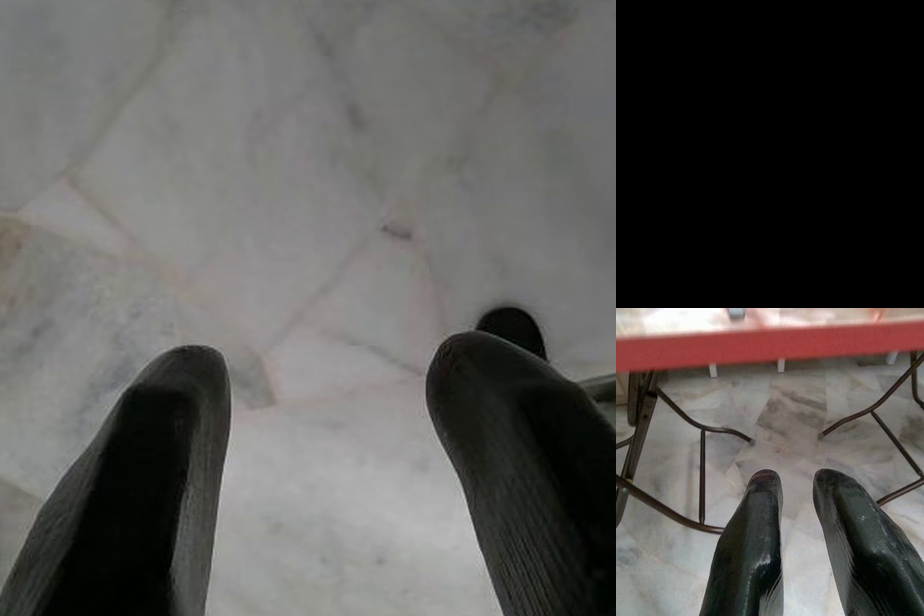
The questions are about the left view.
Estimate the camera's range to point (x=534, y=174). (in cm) 64.7 centimeters
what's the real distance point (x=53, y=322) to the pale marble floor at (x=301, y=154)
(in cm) 37.3 centimeters
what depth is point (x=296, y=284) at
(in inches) 27.5 inches
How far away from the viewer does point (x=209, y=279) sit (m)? 0.718 meters
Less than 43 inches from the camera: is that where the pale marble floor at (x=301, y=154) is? yes
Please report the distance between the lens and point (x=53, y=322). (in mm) 764 millimeters
